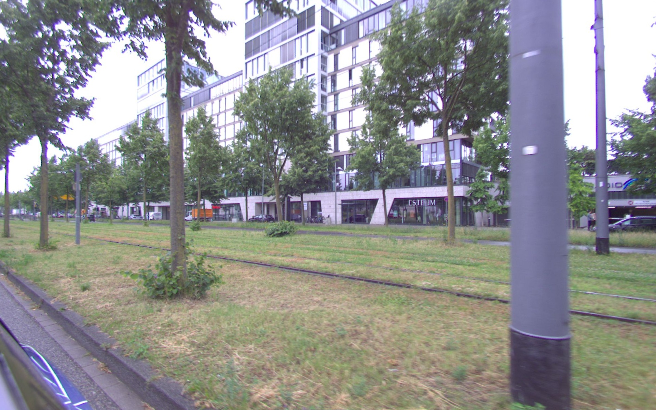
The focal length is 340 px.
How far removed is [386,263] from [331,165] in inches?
1027

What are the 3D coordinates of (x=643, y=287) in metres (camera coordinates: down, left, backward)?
(1.48, -5.84, -6.22)

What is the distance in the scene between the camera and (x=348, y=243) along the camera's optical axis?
16914 mm

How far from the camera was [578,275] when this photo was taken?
7391mm

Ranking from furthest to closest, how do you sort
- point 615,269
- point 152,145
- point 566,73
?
point 152,145 → point 615,269 → point 566,73

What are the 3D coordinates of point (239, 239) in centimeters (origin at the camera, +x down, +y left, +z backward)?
(207, 497, -2026)

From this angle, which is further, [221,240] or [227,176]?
[227,176]

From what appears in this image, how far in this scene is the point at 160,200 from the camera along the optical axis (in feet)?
203

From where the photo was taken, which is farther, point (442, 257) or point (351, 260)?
point (442, 257)

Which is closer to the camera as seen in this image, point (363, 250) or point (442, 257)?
point (442, 257)

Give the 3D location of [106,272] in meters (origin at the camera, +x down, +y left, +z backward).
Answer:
(1.61, 5.24, -8.24)

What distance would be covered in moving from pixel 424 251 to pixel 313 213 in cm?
4169

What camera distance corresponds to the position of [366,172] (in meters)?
29.1

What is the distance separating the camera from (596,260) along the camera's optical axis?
408 inches

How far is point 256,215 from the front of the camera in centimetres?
6248

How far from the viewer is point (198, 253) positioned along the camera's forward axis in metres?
12.4

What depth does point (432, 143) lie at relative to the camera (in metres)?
40.3

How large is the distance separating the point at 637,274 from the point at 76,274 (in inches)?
508

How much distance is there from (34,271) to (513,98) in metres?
10.4

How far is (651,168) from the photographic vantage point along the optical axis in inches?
685

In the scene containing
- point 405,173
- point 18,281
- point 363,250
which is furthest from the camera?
point 405,173

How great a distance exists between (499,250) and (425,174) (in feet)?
95.6

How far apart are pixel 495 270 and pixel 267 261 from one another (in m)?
6.19
